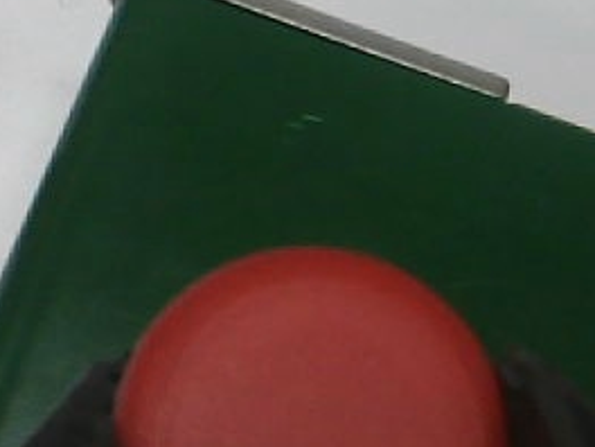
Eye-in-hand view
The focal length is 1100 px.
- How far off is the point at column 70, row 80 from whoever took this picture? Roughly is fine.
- Depth: 28 cm.
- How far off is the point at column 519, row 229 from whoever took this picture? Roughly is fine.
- Depth: 21 cm.
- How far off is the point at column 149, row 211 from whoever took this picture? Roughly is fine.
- Depth: 20 cm.
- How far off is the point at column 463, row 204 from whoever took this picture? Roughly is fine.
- Depth: 21 cm.
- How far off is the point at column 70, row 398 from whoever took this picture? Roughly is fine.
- Depth: 11 cm.
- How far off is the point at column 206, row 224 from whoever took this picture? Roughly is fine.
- Depth: 20 cm.
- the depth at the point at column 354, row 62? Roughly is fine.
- It's about 21 cm away.
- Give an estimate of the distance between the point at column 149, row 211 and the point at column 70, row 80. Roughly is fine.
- About 10 cm apart.
